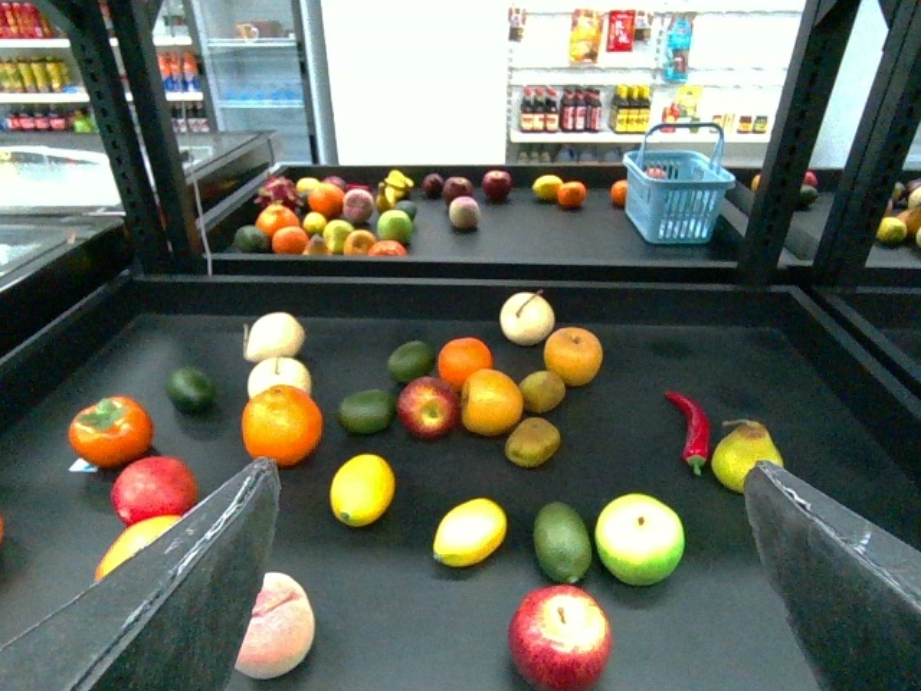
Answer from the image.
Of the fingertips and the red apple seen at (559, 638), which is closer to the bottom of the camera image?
the red apple seen at (559, 638)
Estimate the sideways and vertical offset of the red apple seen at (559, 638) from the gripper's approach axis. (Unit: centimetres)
right by 7.0 centimetres / down by 35.6 centimetres
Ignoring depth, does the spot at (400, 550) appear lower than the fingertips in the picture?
yes
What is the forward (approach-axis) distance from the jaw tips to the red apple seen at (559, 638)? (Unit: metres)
0.204 metres
